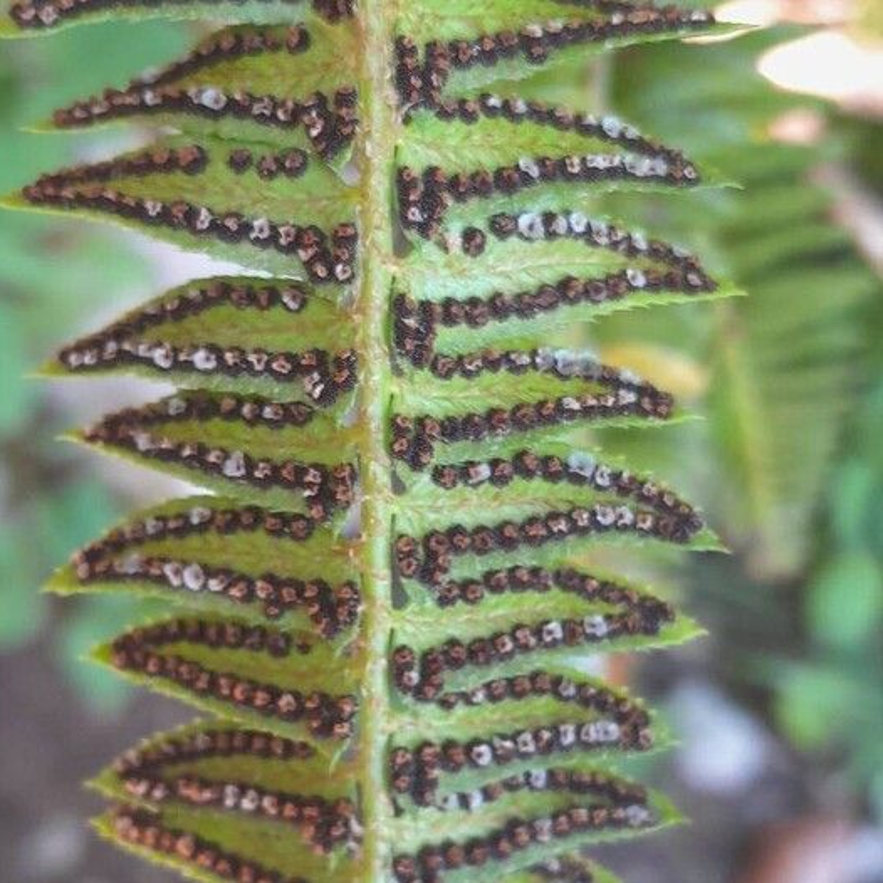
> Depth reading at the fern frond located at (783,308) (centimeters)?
about 20.0cm
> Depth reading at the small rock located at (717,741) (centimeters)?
about 27.3cm
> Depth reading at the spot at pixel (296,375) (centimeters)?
about 13.2cm
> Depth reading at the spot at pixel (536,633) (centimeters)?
about 13.9cm
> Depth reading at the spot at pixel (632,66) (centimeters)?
about 17.9cm
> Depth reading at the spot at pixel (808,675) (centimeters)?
about 25.4cm
